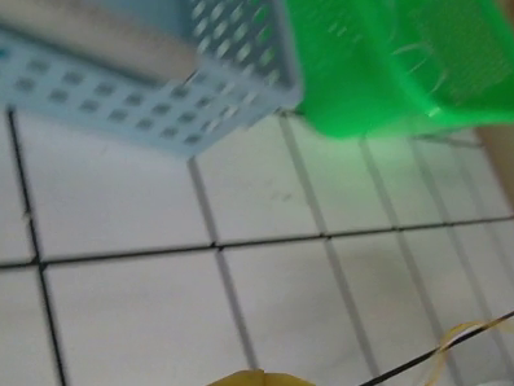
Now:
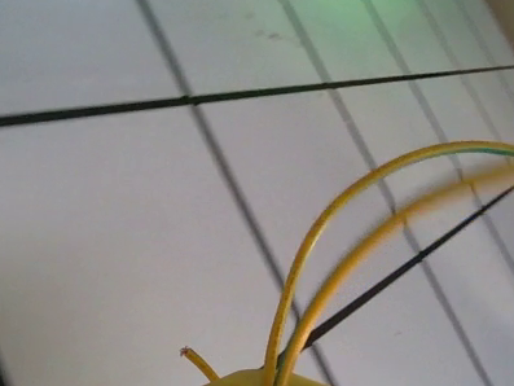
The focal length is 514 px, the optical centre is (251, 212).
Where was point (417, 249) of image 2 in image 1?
[375, 374]
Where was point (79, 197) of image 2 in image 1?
[134, 311]
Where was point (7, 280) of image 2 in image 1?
[85, 360]
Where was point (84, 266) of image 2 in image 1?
[131, 357]
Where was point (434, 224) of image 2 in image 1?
[396, 354]
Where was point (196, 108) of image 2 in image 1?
[219, 253]
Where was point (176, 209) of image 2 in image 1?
[194, 324]
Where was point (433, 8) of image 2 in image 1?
[432, 168]
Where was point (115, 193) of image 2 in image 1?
[157, 310]
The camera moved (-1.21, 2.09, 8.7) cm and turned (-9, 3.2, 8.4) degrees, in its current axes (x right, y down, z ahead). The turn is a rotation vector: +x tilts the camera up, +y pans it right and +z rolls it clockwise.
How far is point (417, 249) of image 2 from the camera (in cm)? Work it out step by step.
Same point in image 1: (375, 374)
Lens distortion: small
Without the rotation = (375, 374) rotated by (9, -3.2, -8.4) degrees = (357, 271)
Parallax in x = 357 - 417 = -60 px
Pixels from centre = 357 - 251 = 106 px
Depth = (focal length * move right - pixels from centre * move ahead) / parallax = (514 * (-1.21) - 106 * 8.7) / (-60) = (-621.94 - 922.2) / (-60) = -1544.14 / (-60) = 25.7 cm
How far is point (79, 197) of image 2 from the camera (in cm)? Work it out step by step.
Same point in image 1: (134, 311)
Lens distortion: small
Without the rotation = (134, 311) rotated by (9, -3.2, -8.4) degrees = (116, 248)
Parallax in y = 248 - 197 = 51 px
Pixels from centre = 248 - 212 = 36 px
Depth = (focal length * move down - pixels from centre * move ahead) / parallax = (514 * 2.09 - 36 * 8.7) / 51 = (1074.26 - 313.2) / 51 = 761.06 / 51 = 14.9 cm
